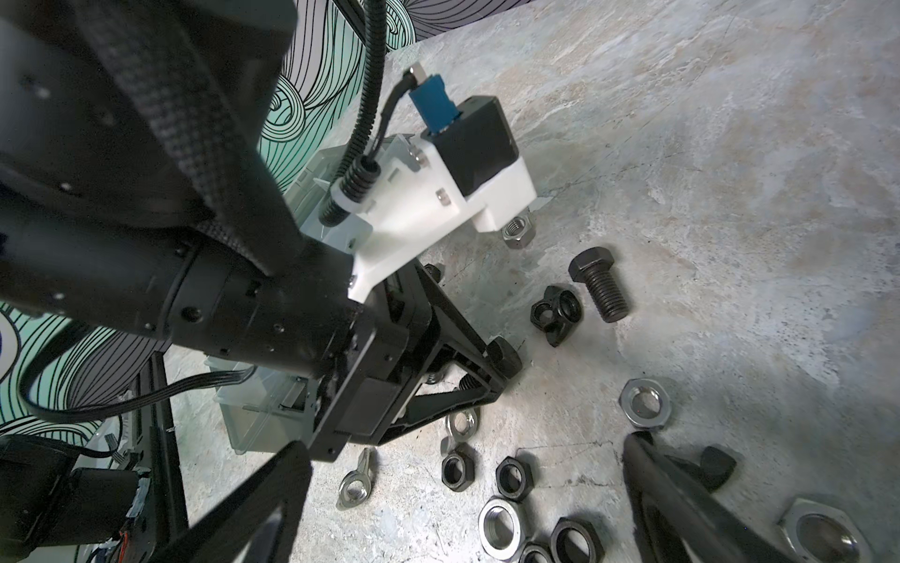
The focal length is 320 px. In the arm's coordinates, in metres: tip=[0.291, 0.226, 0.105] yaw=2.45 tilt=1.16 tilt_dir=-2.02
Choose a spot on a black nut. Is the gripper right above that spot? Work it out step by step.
Black nut: at (513, 472)
Going straight down, the gripper lands at: (554, 485)
Error right in the picture ≈ -0.021 m
Error up in the picture ≈ 0.006 m
Picture right, in the arm's axes = (cos(yaw), sin(yaw)) = (cos(2.45), sin(2.45)) = (-0.770, 0.638)
Picture up, in the arm's axes = (-sin(yaw), cos(yaw)) = (-0.638, -0.770)
Move = error right * picture right + error up * picture up = -0.021 * (-0.770, 0.638) + 0.006 * (-0.638, -0.770) = (0.012, -0.018) m
New position = tip + move = (0.291, 0.226) + (0.012, -0.018) = (0.303, 0.208) m
Length of the move = sqrt(0.012^2 + (-0.018)^2) = 0.022 m
Lined up (within 0.02 m)? 0.022 >= 0.02, so no
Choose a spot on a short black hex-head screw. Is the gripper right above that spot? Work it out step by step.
Short black hex-head screw: at (588, 266)
Going straight down, the gripper lands at: (554, 485)
Error right in the picture ≈ 0.047 m
Error up in the picture ≈ 0.101 m
Picture right, in the arm's axes = (cos(yaw), sin(yaw)) = (cos(2.45), sin(2.45)) = (-0.770, 0.638)
Picture up, in the arm's axes = (-sin(yaw), cos(yaw)) = (-0.638, -0.770)
Move = error right * picture right + error up * picture up = 0.047 * (-0.770, 0.638) + 0.101 * (-0.638, -0.770) = (-0.101, -0.048) m
New position = tip + move = (0.291, 0.226) + (-0.101, -0.048) = (0.190, 0.178) m
Length of the move = sqrt((-0.101)^2 + (-0.048)^2) = 0.112 m
Lined up (within 0.02 m)? 0.112 >= 0.02, so no
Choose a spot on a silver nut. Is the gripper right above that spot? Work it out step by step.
Silver nut: at (520, 239)
Going straight down, the gripper lands at: (554, 485)
Error right in the picture ≈ 0.005 m (measured parallel to the ground, though from here the point appears left of the landing spot)
Error up in the picture ≈ 0.149 m
Picture right, in the arm's axes = (cos(yaw), sin(yaw)) = (cos(2.45), sin(2.45)) = (-0.770, 0.638)
Picture up, in the arm's axes = (-sin(yaw), cos(yaw)) = (-0.638, -0.770)
Move = error right * picture right + error up * picture up = 0.005 * (-0.770, 0.638) + 0.149 * (-0.638, -0.770) = (-0.099, -0.112) m
New position = tip + move = (0.291, 0.226) + (-0.099, -0.112) = (0.192, 0.114) m
Length of the move = sqrt((-0.099)^2 + (-0.112)^2) = 0.149 m
Lined up (within 0.02 m)? 0.149 >= 0.02, so no
